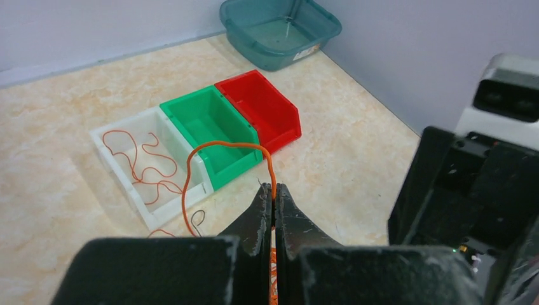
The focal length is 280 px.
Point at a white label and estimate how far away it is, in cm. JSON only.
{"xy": [313, 49], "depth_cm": 82.9}
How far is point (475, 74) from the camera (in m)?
0.69
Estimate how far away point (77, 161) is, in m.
0.48
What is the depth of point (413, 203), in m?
0.21
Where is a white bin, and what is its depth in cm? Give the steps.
Position in the image: (150, 121)
Opposite edges: (124, 119), (180, 207)
Apparent size = sqrt((180 - 124)**2 + (207 - 119)**2) = 104 px
True size ~ 17.6 cm
Distance from the camera = focal length * true size / apparent size = 280 * 17.6 / 104 = 47.4 cm
